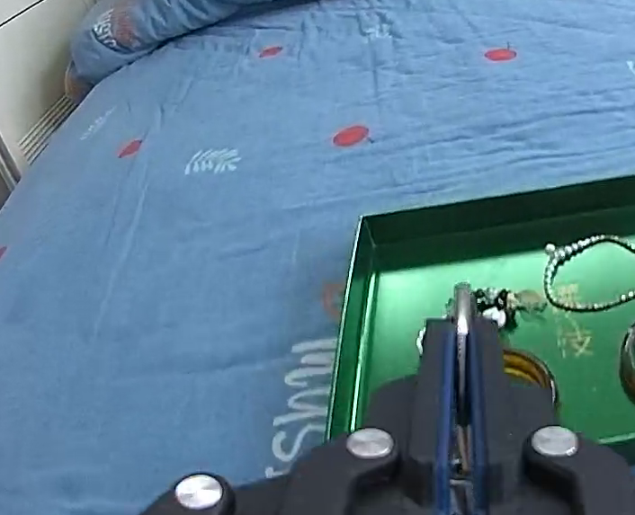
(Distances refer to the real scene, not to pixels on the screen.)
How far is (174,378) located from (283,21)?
2.964 ft

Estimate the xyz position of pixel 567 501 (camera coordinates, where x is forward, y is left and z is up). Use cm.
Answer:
(6.6, -3.2, -3.5)

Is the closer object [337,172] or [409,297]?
[409,297]

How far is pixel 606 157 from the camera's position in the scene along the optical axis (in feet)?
1.486

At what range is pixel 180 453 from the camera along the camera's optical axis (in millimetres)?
367

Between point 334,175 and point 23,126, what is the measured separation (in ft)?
3.944

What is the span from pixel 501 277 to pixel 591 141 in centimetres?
20.7

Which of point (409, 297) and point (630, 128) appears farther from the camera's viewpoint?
point (630, 128)

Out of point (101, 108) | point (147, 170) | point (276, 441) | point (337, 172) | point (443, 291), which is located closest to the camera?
point (276, 441)

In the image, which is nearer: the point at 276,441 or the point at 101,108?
the point at 276,441

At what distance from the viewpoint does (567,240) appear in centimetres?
38.4

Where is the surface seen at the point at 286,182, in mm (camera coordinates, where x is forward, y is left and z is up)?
(583, 34, 78)

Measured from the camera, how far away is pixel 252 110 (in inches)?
30.34

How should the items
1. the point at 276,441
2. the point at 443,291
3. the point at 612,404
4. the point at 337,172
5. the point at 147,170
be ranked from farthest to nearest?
the point at 147,170 > the point at 337,172 > the point at 443,291 > the point at 276,441 > the point at 612,404

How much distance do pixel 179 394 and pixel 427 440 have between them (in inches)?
14.24

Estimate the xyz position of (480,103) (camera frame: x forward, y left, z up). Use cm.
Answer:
(58.9, -18.2, 17.5)

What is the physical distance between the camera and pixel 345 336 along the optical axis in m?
0.359

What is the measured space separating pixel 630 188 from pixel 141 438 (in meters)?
0.420

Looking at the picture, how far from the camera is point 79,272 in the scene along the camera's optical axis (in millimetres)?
596

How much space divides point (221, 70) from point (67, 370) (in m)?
0.659

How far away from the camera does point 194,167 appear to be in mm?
682

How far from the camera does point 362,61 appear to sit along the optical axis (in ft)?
2.608

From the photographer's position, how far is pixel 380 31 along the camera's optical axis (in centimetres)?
88.8
